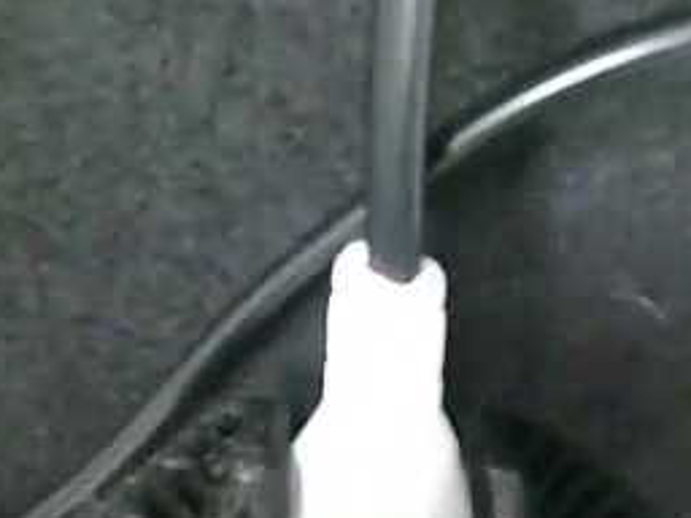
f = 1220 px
The surface at (284, 319) is at a depth of 11.8 cm.
Relative to the camera, the surface at (82, 76) sits at a depth of 10.9 cm.
Seen from the camera, the surface at (570, 257) lies at a depth of 11.1 cm.
